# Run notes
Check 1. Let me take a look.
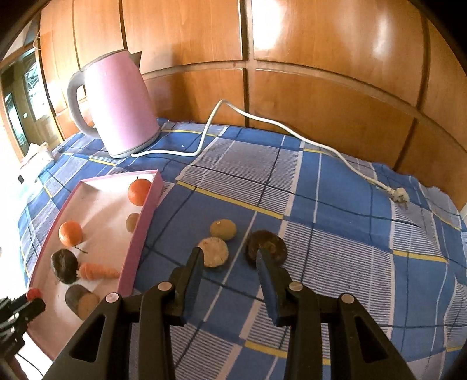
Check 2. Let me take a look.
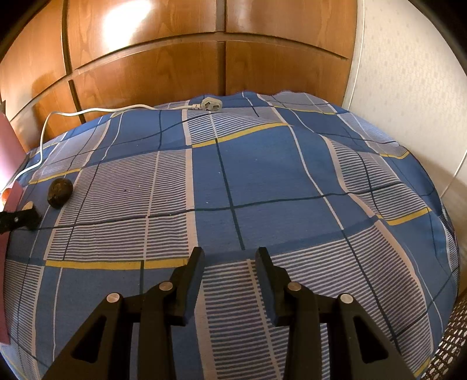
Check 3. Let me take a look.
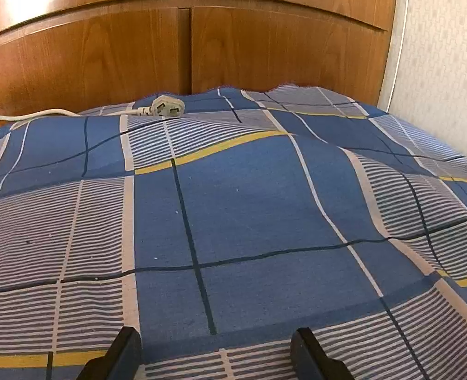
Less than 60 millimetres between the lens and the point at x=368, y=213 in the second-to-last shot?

No.

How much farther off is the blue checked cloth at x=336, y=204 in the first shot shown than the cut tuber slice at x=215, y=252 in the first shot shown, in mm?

57

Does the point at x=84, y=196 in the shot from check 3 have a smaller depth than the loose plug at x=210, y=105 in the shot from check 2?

Yes.

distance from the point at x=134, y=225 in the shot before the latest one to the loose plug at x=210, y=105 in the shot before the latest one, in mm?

239

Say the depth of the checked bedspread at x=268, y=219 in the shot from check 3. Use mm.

182

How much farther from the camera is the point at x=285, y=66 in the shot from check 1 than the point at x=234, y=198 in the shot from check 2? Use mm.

104

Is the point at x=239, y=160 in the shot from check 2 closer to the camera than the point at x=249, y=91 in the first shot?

Yes.

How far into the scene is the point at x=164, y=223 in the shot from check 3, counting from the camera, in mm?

171

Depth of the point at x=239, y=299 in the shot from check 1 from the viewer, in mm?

158

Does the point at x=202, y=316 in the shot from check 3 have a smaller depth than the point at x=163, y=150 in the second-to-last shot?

Yes.

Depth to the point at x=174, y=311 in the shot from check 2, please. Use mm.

63

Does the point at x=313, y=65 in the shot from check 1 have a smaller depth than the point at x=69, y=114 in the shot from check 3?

Yes.

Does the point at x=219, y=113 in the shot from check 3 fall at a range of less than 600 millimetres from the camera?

Yes.

